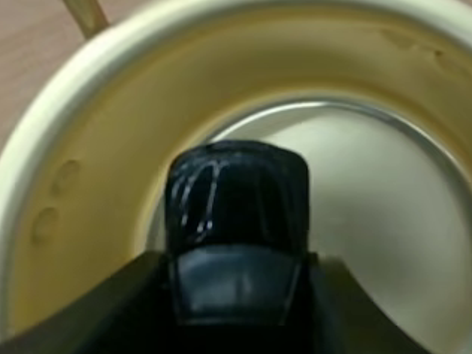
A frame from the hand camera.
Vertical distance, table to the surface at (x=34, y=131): 0.07 metres
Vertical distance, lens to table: 0.21 metres
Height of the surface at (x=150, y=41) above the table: 0.07 metres
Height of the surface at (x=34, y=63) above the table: 0.00 metres
